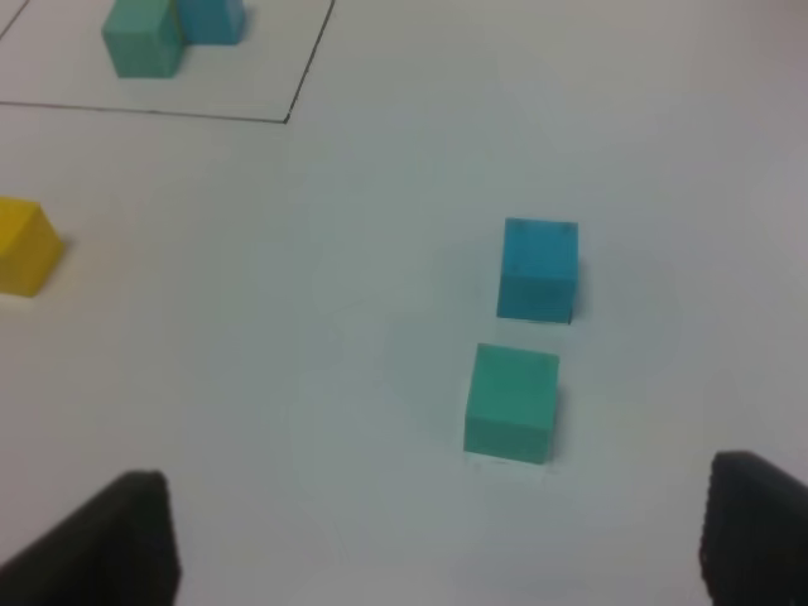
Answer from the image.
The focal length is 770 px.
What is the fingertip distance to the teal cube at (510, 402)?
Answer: 9.6in, roughly.
